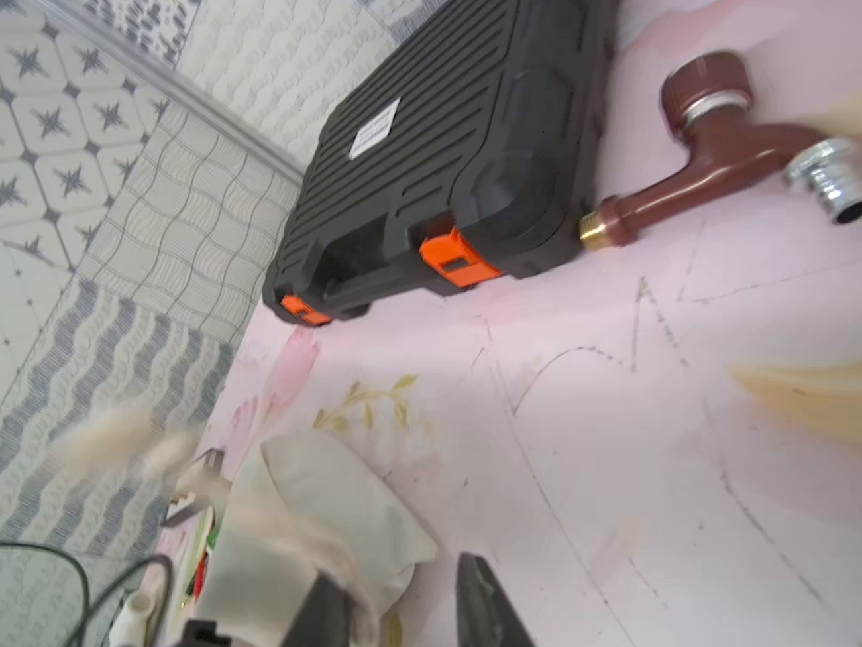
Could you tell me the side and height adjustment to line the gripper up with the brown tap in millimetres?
Right: 155 mm, then up: 65 mm.
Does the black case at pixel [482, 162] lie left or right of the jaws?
Right.
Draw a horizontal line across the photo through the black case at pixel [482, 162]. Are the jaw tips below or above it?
Below.
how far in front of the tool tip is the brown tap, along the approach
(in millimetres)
158 mm.
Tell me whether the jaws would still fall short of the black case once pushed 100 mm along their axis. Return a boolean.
True
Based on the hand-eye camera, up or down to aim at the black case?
Up.
